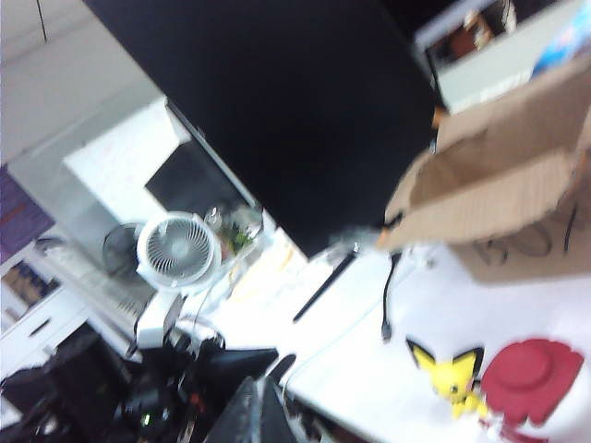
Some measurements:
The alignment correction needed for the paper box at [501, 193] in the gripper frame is 6.6 in to the right and 3.1 in down.
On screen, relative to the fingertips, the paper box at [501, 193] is higher.
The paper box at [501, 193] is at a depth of 13.5 in.
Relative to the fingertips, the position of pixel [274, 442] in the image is lower.
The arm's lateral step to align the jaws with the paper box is 6.6 in to the right.
